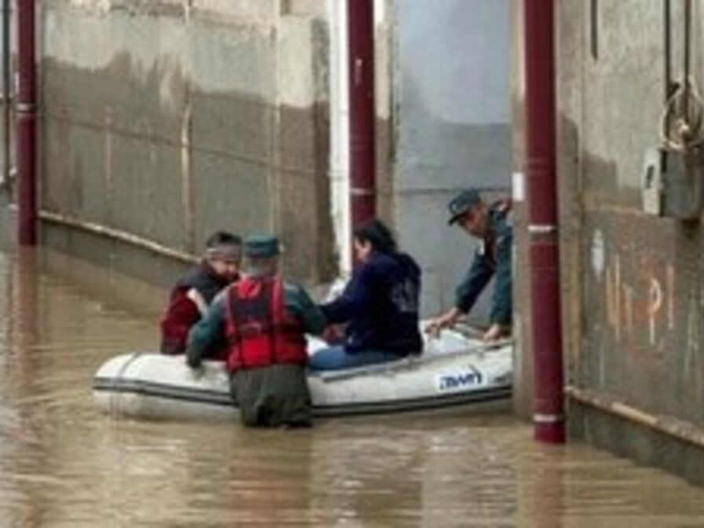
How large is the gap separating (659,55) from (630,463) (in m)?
2.24

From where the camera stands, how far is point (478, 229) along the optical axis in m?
19.7

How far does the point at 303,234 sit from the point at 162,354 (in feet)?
14.5

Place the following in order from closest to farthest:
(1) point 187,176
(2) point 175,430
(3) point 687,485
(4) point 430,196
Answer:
(3) point 687,485 < (2) point 175,430 < (4) point 430,196 < (1) point 187,176

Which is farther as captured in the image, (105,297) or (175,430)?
(105,297)

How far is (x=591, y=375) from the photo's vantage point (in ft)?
56.2

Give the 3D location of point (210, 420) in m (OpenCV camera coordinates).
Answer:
(-0.81, 0.90, 18.93)

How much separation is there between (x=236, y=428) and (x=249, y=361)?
17.9 inches

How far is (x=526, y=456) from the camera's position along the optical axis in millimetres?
17262

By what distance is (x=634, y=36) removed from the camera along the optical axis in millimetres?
15956

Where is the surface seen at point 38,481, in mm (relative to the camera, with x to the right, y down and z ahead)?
(-1592, 1105, 16819)

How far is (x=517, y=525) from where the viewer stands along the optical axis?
15075 mm

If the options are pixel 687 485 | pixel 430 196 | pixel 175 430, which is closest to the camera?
pixel 687 485

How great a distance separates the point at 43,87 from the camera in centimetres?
3307

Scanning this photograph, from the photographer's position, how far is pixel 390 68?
22.3 m

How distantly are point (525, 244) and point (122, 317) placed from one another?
8510mm

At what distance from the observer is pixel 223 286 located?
19.8 m

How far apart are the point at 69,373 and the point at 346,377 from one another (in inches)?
140

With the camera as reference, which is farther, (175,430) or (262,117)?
(262,117)

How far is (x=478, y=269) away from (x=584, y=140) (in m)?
3.17

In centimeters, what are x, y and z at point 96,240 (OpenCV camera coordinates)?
(-242, -22, 3135)

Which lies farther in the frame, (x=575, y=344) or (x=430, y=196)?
(x=430, y=196)

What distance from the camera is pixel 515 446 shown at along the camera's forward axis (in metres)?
17.6
